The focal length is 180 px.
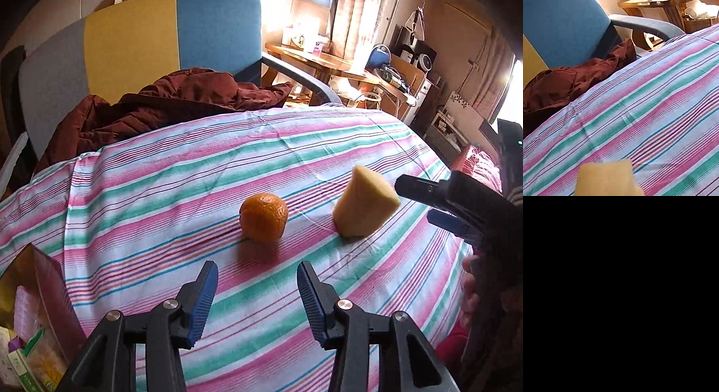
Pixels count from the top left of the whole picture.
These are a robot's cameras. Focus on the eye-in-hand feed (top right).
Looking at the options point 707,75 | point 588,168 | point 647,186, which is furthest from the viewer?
point 707,75

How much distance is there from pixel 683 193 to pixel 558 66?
0.806 m

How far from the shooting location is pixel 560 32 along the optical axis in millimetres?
796

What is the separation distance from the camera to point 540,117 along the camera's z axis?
43.4cm

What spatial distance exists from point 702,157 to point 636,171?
0.082m

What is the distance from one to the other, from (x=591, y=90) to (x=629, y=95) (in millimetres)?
101

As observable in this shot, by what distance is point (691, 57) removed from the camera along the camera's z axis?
34.3 centimetres

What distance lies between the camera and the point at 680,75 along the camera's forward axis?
12.16 inches

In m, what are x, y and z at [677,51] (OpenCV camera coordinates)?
(0.119, -0.105, 0.375)

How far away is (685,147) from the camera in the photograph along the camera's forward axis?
203mm

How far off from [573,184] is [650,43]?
1.218 m

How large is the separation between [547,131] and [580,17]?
64.9cm

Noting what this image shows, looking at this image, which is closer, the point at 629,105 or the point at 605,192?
the point at 605,192

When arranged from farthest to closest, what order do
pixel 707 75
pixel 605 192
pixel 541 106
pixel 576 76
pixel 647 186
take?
pixel 576 76
pixel 541 106
pixel 707 75
pixel 647 186
pixel 605 192

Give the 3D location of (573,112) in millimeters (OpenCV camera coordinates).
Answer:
(-96, 26, 359)

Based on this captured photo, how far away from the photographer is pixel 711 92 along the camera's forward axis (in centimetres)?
25.2

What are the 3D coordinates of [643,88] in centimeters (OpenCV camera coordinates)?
(3.9, -1.7, 32.3)

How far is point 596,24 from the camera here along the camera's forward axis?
33.00 inches

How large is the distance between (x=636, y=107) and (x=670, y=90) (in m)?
0.062

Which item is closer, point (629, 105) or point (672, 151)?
point (672, 151)

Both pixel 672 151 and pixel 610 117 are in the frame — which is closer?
pixel 672 151

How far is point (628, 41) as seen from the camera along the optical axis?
1.841 feet

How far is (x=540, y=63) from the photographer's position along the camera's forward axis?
2.641 ft
